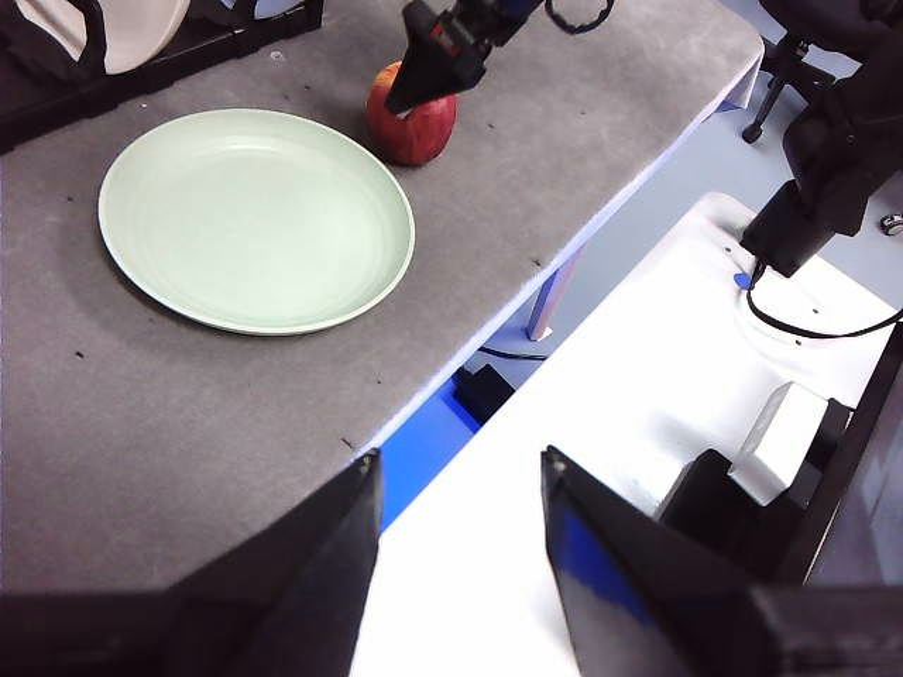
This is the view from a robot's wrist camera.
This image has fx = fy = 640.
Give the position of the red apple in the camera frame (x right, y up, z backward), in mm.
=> (-38, 155, -494)
